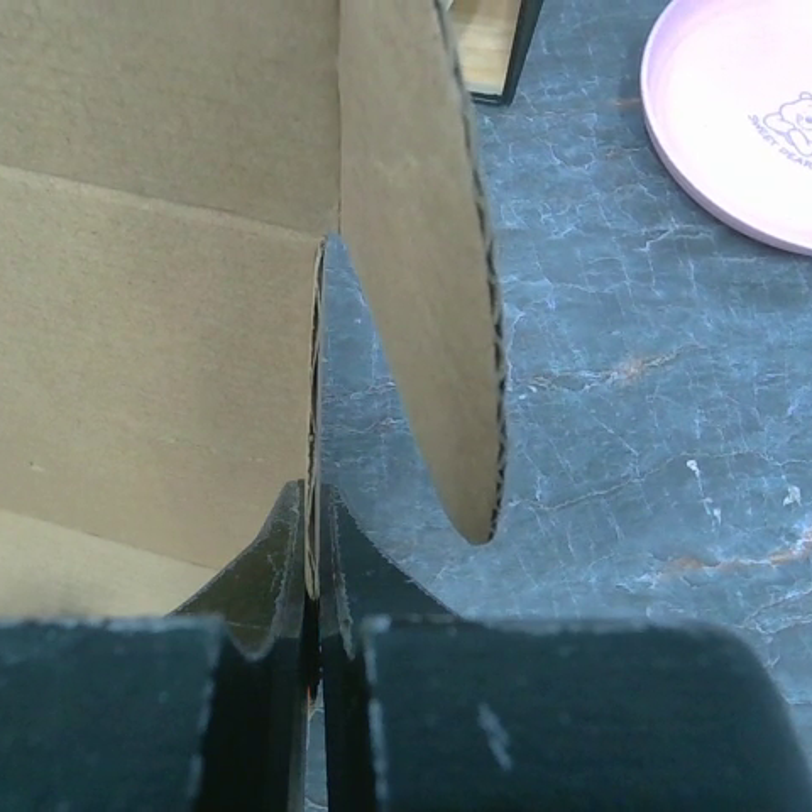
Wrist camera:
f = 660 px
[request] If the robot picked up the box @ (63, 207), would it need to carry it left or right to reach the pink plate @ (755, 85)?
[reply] right
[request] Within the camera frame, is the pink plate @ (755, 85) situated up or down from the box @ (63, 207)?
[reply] up
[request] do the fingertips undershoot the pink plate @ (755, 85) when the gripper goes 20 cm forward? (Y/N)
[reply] Y
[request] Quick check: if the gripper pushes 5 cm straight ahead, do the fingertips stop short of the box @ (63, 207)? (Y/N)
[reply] N
